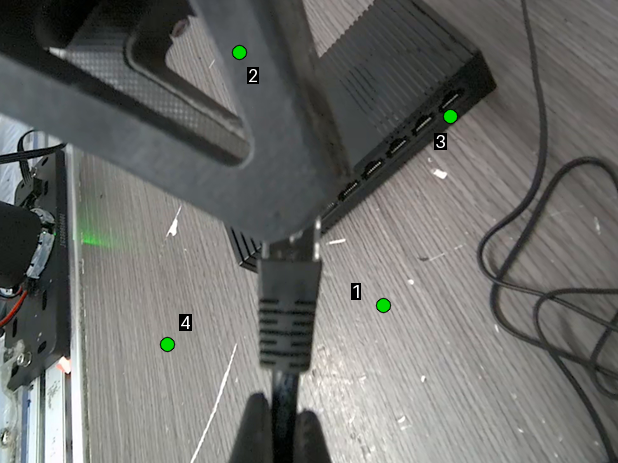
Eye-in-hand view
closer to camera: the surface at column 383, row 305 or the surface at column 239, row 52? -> surface at column 239, row 52
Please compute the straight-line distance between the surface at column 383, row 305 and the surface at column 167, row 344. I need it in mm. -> 141
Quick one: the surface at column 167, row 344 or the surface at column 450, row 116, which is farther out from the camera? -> surface at column 167, row 344
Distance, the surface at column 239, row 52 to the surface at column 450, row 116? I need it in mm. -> 148
